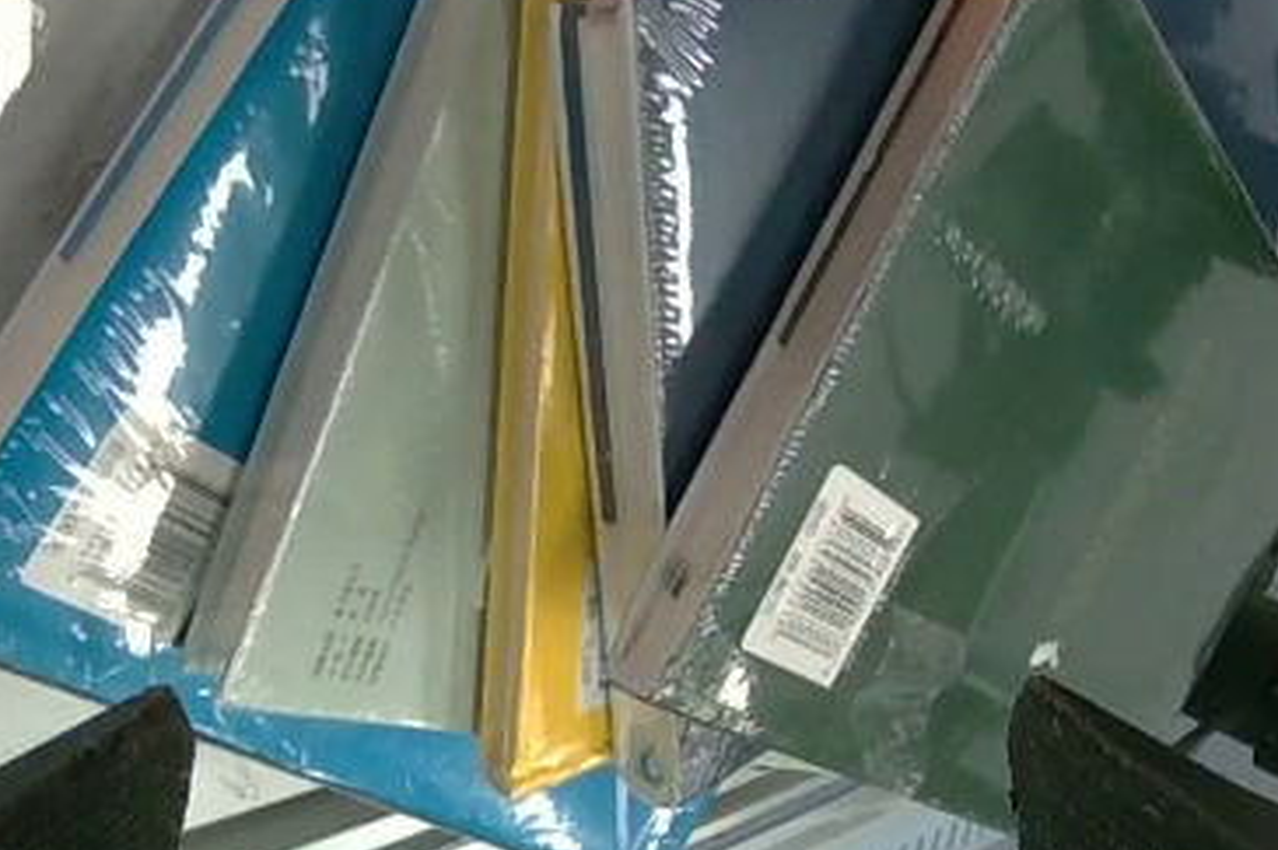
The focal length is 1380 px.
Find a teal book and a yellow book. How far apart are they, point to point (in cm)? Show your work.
Teal book: pixel (1013, 445), depth ≈ 26.4 cm
Yellow book: pixel (547, 725), depth ≈ 26.2 cm
Difference in the image plane ≈ 10.4 cm
Depth difference = 26.4 − 26.2 = 0.2 cm
Distance = √(difference in the image plane² + depth difference²) = √(10.4² + 0.2²) = 10.4 cm
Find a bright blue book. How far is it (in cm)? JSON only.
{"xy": [64, 505], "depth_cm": 22.3}
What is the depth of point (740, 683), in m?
0.232
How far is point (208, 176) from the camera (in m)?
0.221
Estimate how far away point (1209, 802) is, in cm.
10.1
